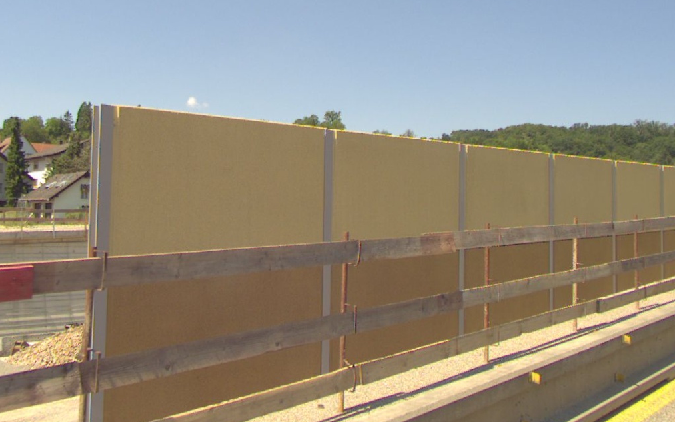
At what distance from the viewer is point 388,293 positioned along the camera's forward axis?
1443cm

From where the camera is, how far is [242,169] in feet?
36.8

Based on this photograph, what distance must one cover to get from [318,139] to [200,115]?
9.50ft

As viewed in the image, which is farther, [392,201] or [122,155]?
[392,201]

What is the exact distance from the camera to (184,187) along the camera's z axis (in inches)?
404

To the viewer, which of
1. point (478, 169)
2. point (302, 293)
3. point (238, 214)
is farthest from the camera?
point (478, 169)

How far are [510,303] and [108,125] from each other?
12.6m

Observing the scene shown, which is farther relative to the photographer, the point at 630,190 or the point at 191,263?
the point at 630,190

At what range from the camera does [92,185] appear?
9.10m

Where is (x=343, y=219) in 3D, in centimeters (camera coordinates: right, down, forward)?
(9, 15, 1331)

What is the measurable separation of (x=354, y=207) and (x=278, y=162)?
2312 millimetres

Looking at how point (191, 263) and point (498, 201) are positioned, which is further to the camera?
point (498, 201)

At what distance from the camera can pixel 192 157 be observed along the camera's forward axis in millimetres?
10349

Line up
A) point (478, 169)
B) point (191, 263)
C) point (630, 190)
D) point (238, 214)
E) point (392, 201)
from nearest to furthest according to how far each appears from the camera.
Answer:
1. point (191, 263)
2. point (238, 214)
3. point (392, 201)
4. point (478, 169)
5. point (630, 190)

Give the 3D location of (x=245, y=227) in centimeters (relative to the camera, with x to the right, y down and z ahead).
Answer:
(-157, 27, 1127)

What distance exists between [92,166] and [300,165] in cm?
433

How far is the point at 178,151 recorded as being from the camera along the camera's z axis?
33.3ft

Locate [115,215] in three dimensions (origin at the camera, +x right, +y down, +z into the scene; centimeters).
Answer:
(-322, 8, 928)

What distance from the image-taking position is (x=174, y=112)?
10082 millimetres

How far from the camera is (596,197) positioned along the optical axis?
23.0m

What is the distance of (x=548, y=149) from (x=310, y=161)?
33.3 feet

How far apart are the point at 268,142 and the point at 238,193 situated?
113 cm

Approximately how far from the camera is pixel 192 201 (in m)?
10.4
